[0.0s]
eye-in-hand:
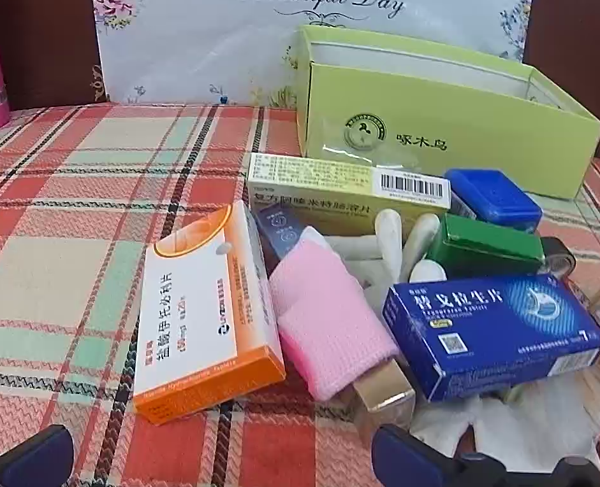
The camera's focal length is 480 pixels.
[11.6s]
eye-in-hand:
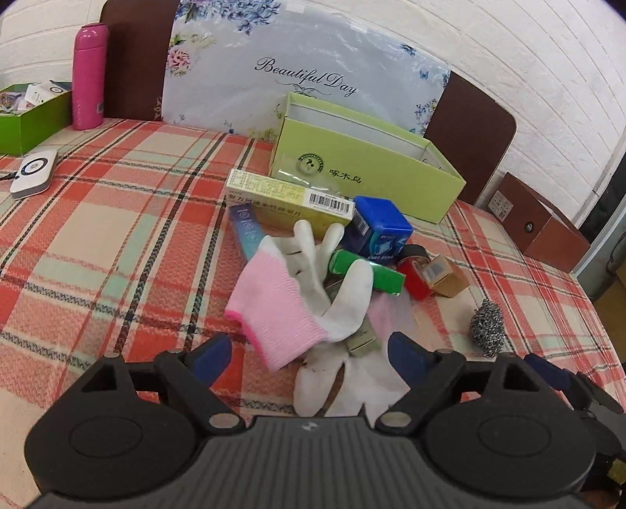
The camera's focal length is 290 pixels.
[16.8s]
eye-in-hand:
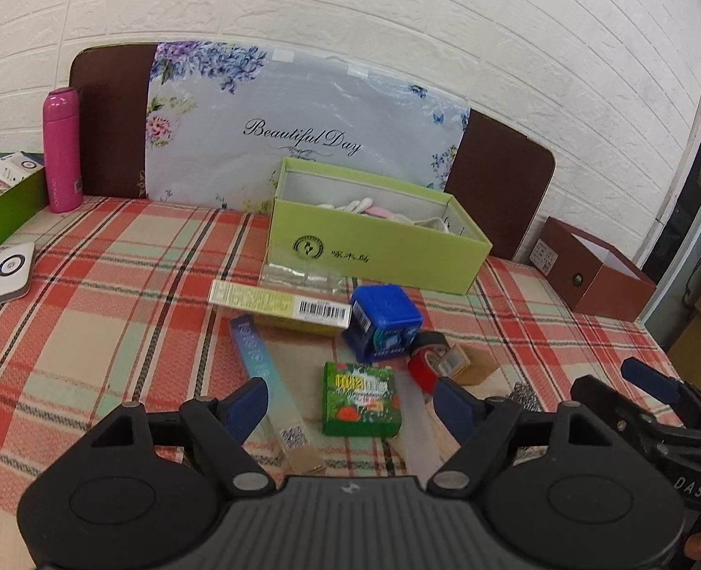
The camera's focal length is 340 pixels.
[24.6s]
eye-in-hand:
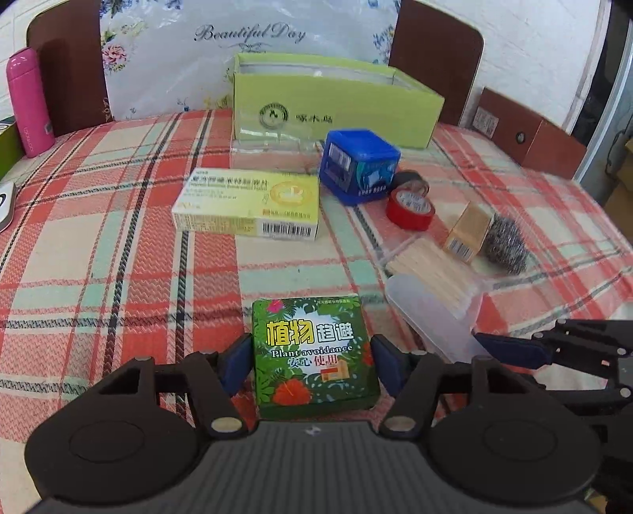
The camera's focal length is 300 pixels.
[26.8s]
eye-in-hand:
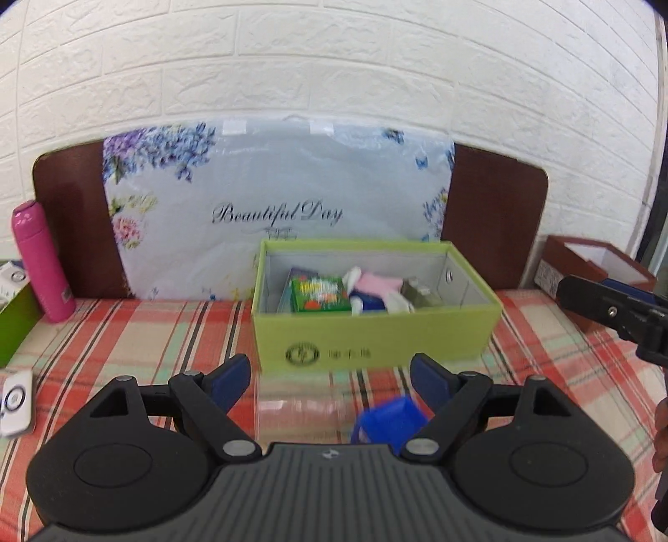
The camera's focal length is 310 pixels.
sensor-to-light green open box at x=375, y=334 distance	31.1 centimetres
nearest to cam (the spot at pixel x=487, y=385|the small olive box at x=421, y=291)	The spot at pixel x=487, y=385
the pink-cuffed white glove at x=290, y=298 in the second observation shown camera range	18.9 centimetres
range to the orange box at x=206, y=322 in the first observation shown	20.0 centimetres
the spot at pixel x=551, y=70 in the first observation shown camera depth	49.6 centimetres
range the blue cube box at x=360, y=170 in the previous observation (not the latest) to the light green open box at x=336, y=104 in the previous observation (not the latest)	13.7 centimetres
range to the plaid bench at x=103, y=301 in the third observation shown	27.9 centimetres
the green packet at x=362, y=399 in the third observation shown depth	26.0 centimetres
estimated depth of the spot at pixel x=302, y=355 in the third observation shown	30.7 centimetres
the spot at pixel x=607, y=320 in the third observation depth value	55.3 centimetres
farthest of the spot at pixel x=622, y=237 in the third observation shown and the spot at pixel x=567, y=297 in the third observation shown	The spot at pixel x=622, y=237 in the third observation shown
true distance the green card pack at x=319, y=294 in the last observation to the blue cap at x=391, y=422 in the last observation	16.9 centimetres
